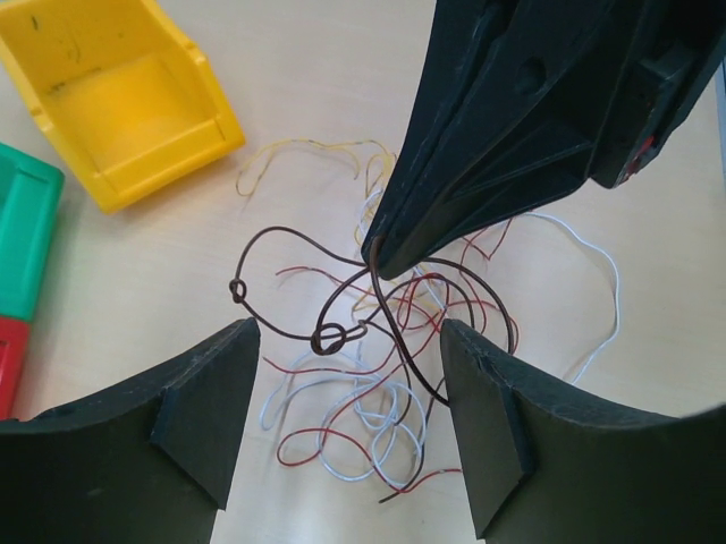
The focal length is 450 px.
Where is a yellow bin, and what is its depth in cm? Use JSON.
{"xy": [119, 90], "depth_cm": 39.6}
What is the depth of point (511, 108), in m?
0.111
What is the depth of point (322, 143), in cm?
38.6
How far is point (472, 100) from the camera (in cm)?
11.7
